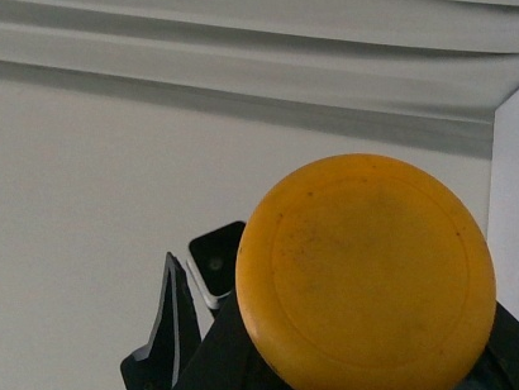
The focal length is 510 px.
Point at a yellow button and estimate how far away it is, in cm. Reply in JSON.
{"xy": [366, 274], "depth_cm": 6.7}
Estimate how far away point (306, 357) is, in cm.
6.3
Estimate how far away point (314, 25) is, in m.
0.620
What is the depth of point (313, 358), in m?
0.063
